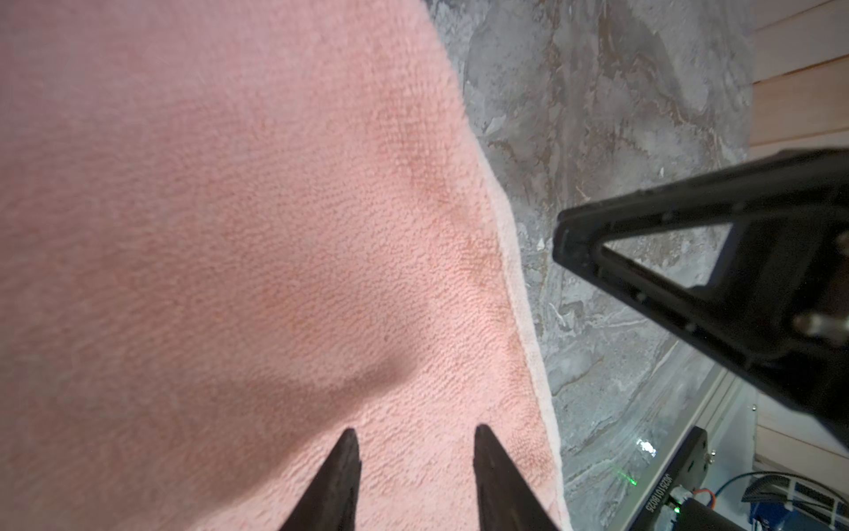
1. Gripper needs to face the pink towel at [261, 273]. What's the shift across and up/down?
4.7cm to the left, then 4.6cm up
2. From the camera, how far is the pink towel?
about 9.3cm
